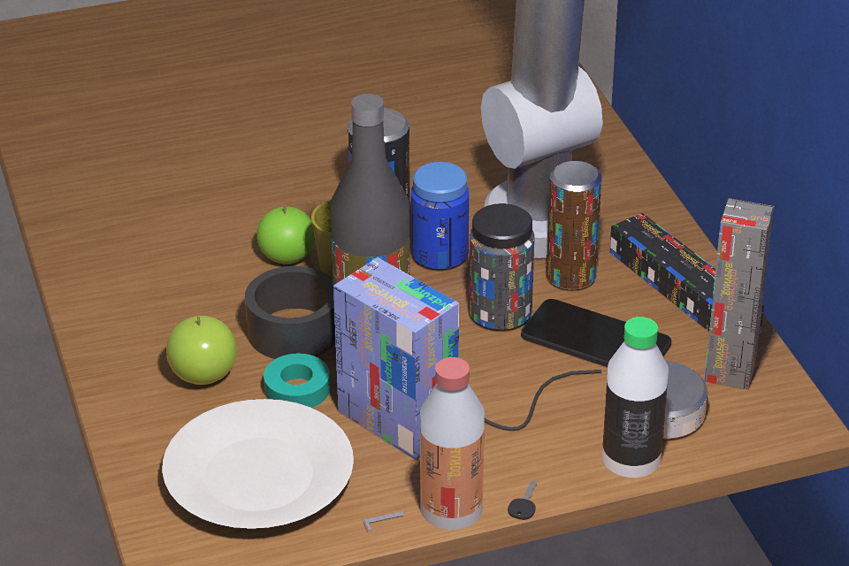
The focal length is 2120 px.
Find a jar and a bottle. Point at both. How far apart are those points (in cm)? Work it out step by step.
Jar: pixel (500, 266), depth ≈ 211.9 cm
Bottle: pixel (635, 402), depth ≈ 194.3 cm
Gap across the image ≈ 17.2 cm
Depth gap = 211.9 − 194.3 = 17.6 cm
Distance = √(gap across the image² + depth gap²) = √(17.2² + 17.6²) = 24.6 cm
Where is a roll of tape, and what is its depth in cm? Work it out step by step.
Pixel: (294, 370)
Opposite edges: (264, 380), (329, 380)
Size in the image = 329 − 264 = 65 px
Real size ≈ 6.4 cm
Depth = focal length × real size / size in the image = 2120 × 6.4 / 65 = 208.7 cm
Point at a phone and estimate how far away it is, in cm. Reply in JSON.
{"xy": [579, 332], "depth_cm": 216.0}
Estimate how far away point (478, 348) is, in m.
2.154
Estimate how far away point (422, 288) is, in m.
1.975
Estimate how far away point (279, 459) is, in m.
2.016
